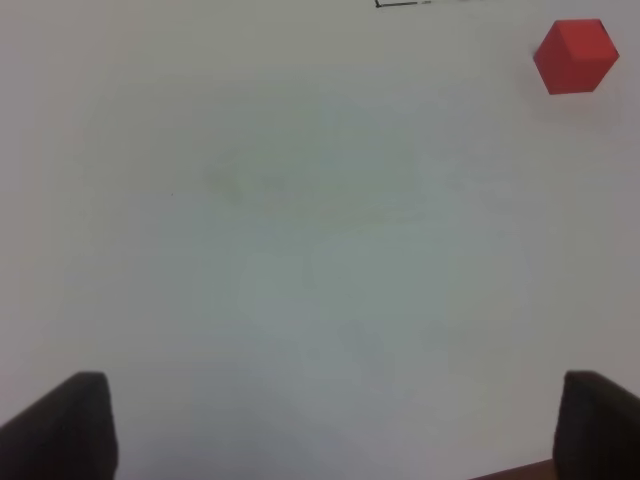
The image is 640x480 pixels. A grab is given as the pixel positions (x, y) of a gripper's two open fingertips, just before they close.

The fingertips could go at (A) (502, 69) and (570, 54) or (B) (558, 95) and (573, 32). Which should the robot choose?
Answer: B

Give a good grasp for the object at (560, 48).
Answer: [[531, 58], [608, 75]]

